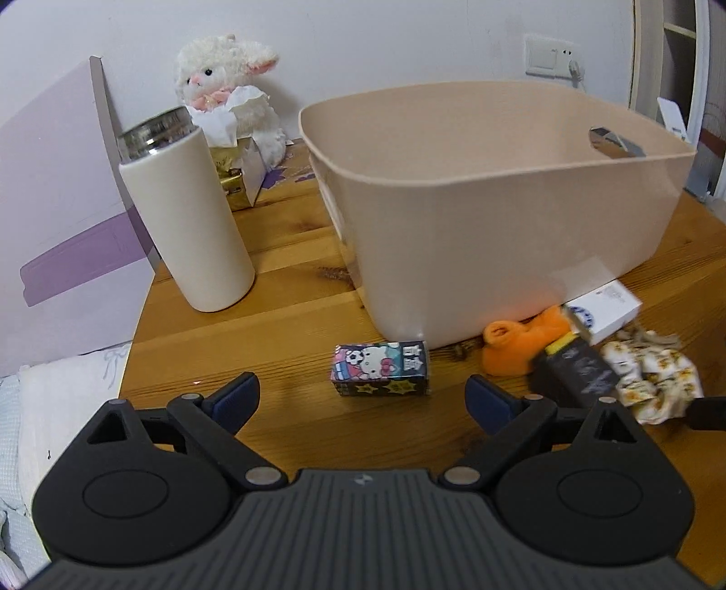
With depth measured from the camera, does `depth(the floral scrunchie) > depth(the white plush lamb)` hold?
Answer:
no
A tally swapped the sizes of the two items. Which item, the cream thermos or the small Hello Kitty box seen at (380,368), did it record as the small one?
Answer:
the cream thermos
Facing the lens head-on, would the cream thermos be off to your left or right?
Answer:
right
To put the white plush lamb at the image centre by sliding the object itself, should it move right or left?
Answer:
right
